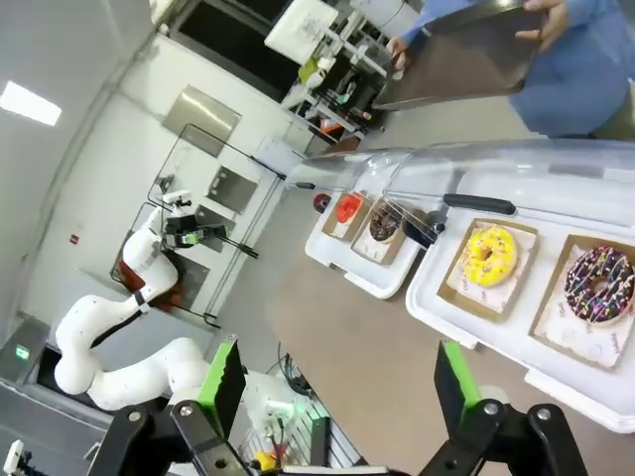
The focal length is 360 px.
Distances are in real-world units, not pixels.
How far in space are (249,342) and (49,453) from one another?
248.8 centimetres

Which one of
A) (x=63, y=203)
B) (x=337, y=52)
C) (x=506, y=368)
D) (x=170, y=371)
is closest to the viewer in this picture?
(x=506, y=368)

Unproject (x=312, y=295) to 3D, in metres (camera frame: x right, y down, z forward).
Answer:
(-0.028, 0.130, 0.947)

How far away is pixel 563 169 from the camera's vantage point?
0.447 meters

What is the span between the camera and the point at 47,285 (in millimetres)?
3677

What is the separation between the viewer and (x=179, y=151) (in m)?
4.048

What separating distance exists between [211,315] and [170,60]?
337.9 centimetres

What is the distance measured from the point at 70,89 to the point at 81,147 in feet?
2.909

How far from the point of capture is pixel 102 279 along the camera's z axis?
3960mm

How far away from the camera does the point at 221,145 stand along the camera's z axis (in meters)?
4.218

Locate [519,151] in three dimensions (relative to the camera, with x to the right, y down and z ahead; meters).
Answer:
(0.337, -0.162, 0.539)

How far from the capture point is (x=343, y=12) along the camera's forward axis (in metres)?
3.281

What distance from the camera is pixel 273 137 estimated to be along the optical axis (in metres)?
4.323

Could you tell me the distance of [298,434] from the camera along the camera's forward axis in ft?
3.075

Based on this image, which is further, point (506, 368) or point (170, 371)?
point (170, 371)

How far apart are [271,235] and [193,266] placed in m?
1.133

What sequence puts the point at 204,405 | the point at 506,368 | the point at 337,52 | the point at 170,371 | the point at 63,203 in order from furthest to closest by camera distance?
the point at 63,203 → the point at 337,52 → the point at 170,371 → the point at 506,368 → the point at 204,405

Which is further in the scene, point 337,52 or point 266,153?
point 266,153

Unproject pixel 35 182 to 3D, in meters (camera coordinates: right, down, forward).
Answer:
(-3.190, -0.701, 3.048)

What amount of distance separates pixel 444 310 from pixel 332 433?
0.503 meters

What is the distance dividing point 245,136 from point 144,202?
150.3cm

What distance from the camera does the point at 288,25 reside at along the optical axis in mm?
2747

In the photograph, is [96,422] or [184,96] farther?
[184,96]
